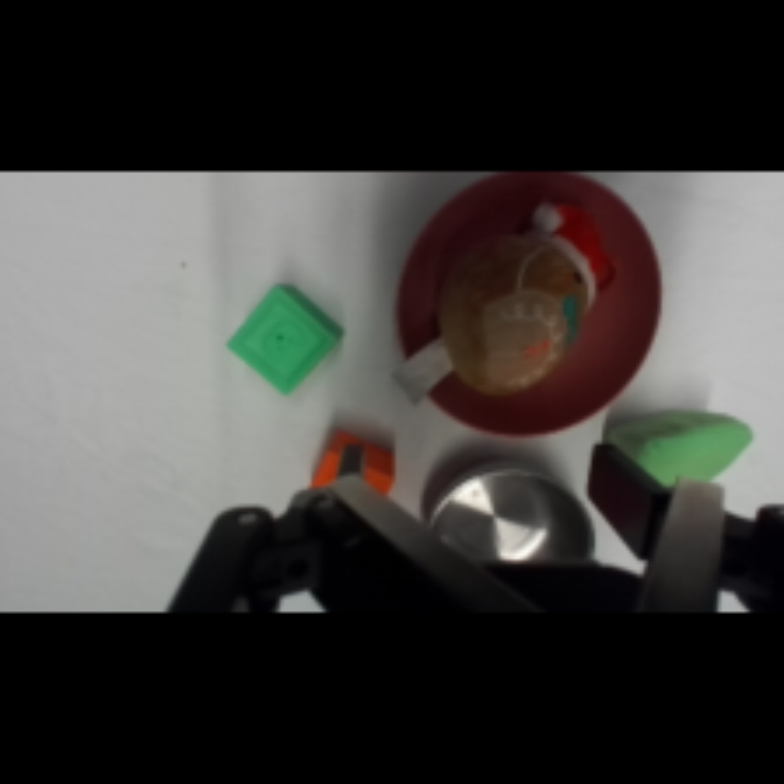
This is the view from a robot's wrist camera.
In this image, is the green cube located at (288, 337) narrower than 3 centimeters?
Nope.
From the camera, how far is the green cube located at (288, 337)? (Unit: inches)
11.7
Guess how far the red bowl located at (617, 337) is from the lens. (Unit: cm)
31.9
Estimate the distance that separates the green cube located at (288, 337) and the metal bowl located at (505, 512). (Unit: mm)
239
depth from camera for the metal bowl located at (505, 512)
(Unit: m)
0.377
